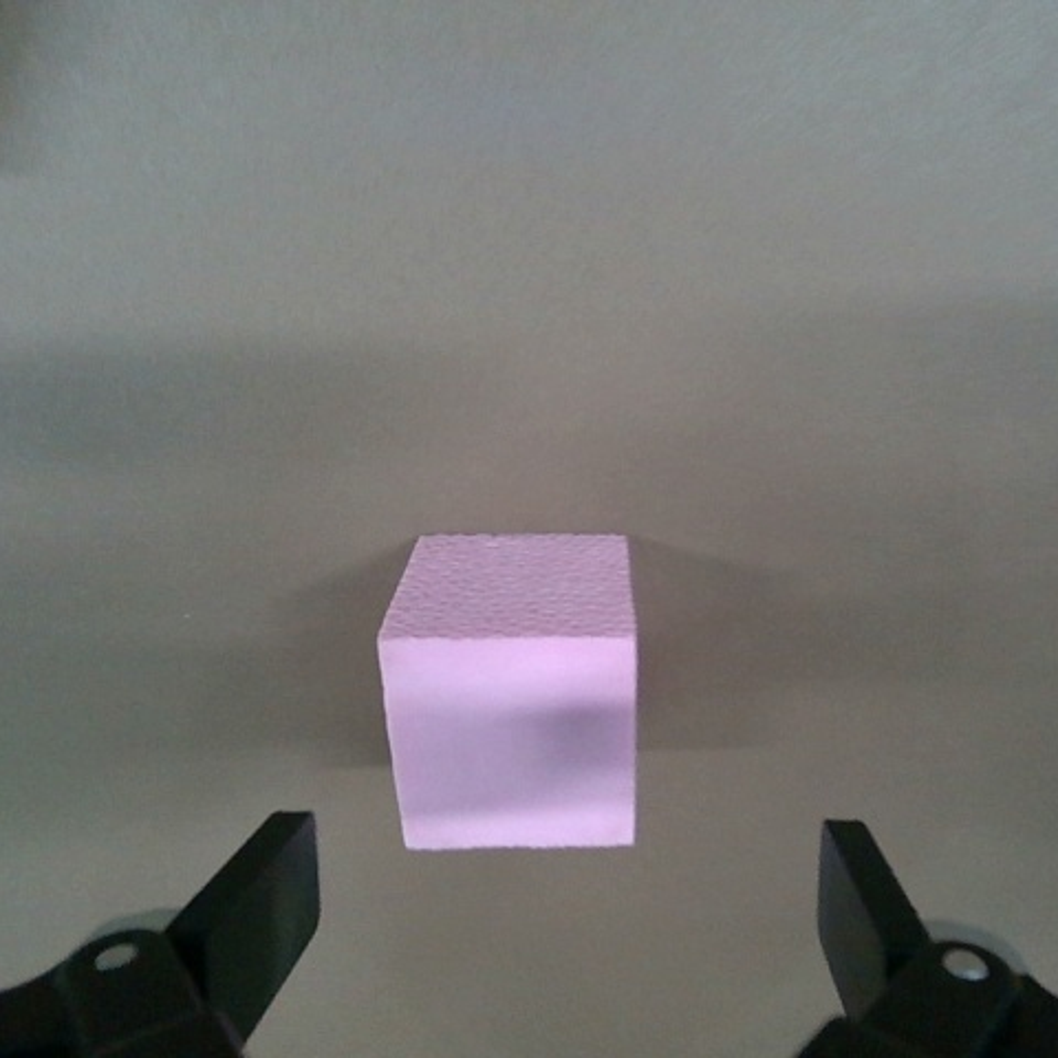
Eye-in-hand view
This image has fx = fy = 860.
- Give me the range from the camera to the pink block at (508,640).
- 18.7 cm or so.
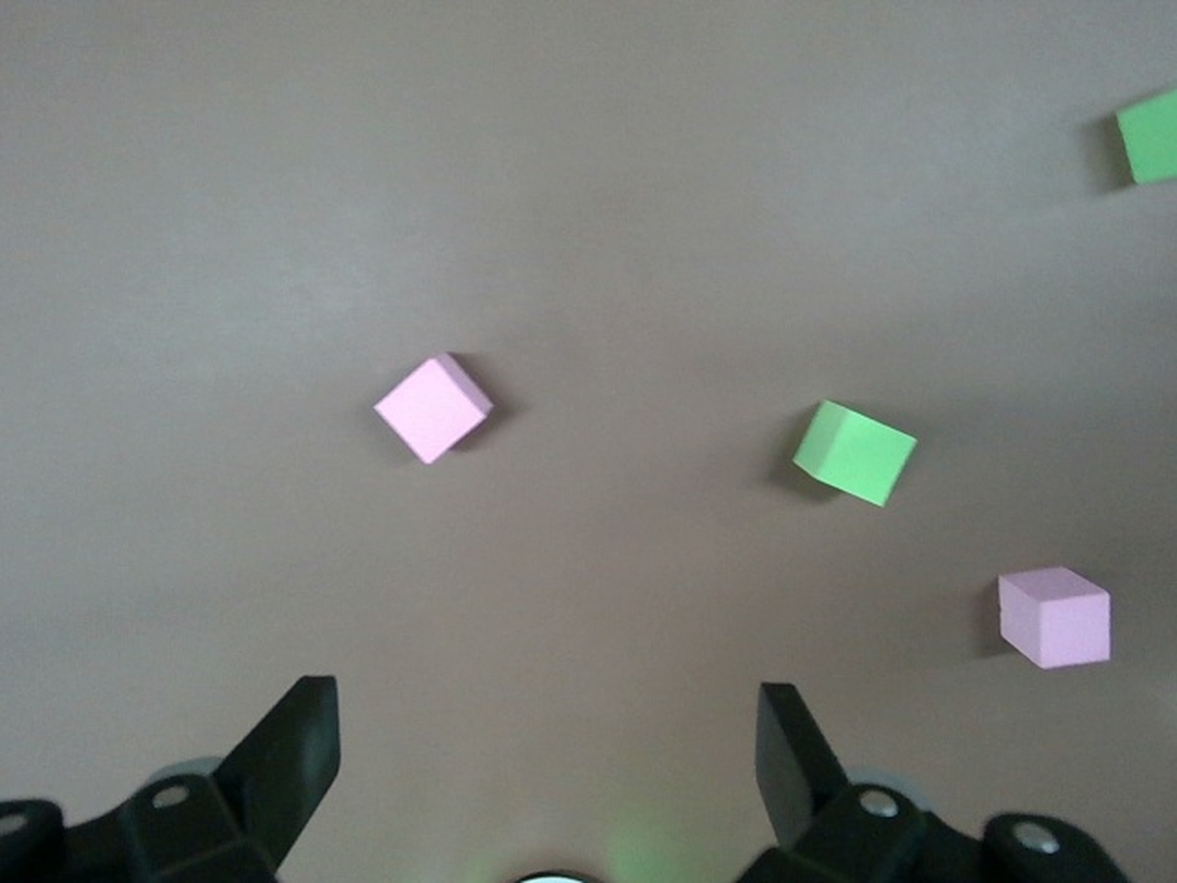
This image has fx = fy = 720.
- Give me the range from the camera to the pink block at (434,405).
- 54.2 cm or so.
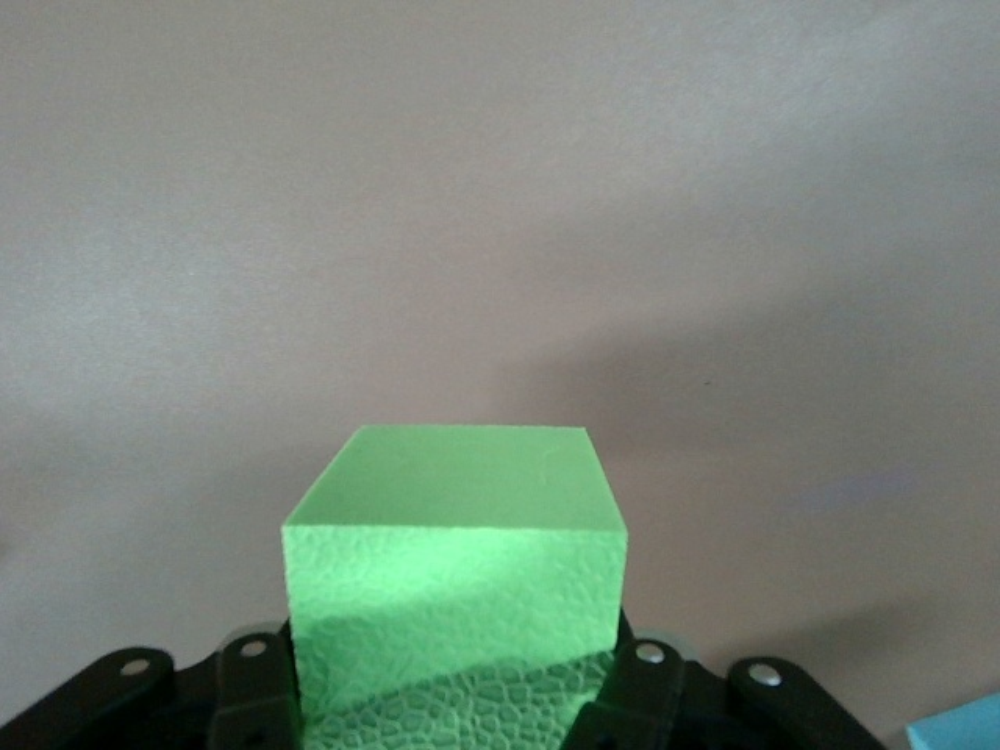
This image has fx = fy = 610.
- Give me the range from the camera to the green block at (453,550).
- 10.6 cm or so.
